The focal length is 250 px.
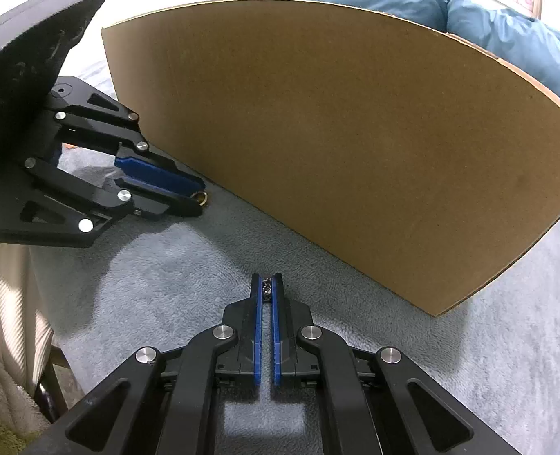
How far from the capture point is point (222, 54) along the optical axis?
0.257ft

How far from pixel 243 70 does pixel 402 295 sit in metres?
0.122

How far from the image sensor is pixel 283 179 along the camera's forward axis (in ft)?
0.363

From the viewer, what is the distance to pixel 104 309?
0.100m

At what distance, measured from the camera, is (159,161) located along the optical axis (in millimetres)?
136

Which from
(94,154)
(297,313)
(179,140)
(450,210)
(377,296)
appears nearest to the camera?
(450,210)

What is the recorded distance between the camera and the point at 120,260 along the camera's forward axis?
11.8 cm

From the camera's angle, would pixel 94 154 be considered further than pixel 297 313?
Yes

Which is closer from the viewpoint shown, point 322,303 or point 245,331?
point 245,331

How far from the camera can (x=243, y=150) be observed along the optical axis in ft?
0.375

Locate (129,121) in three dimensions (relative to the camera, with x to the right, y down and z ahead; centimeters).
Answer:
(-9.8, -6.9, 13.2)

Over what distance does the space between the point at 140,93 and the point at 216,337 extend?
164 mm

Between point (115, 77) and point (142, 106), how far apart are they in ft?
0.162

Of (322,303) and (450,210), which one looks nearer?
(450,210)

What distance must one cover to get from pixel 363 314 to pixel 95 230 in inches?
5.27

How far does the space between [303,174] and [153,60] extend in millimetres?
106

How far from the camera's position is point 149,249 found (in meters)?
0.123

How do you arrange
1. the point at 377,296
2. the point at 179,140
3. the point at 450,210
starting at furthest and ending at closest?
the point at 179,140
the point at 377,296
the point at 450,210

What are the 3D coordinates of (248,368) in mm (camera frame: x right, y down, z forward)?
(-9, 43, 68)

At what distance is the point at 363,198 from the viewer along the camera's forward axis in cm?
8.9

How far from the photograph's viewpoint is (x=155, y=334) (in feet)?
0.315

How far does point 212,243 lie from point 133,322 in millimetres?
59

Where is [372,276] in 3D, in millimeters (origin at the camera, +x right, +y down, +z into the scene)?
(46, 24, 117)
